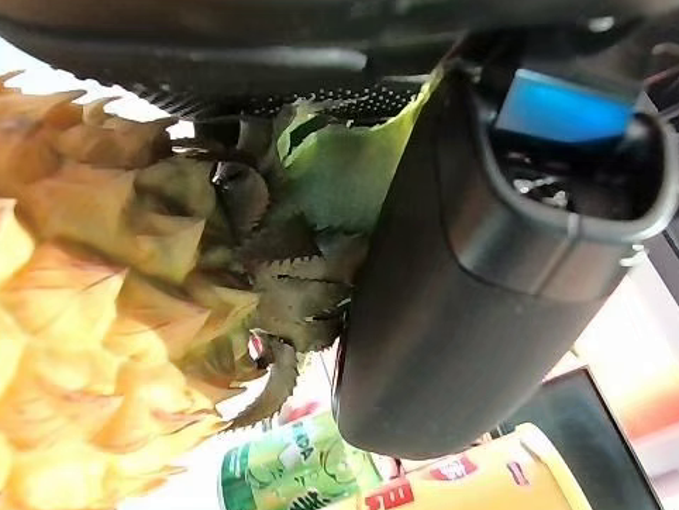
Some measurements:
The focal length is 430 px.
Is the camera more than 5 cm away from the surface at 52,234? Reply YES or NO.
=> YES.
Is the surface at 526,437 nearer to the point the photo was taken from than the surface at 134,471? Reply YES or NO.
=> NO.
What's the distance from my viewpoint to the surface at 123,296? No need to be exact.
=> 7 cm.
